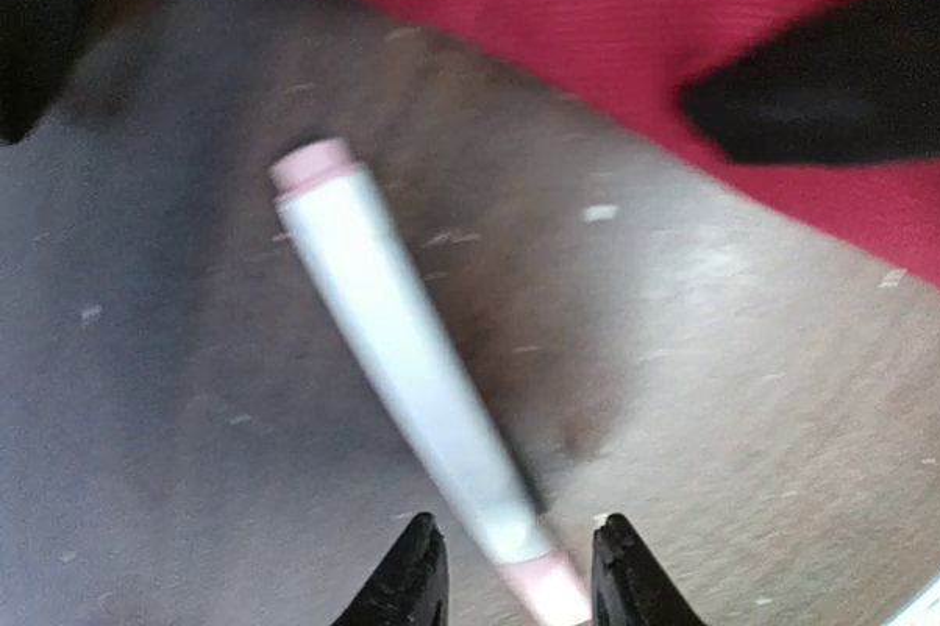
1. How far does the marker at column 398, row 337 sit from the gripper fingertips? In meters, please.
Approximately 0.05 m.
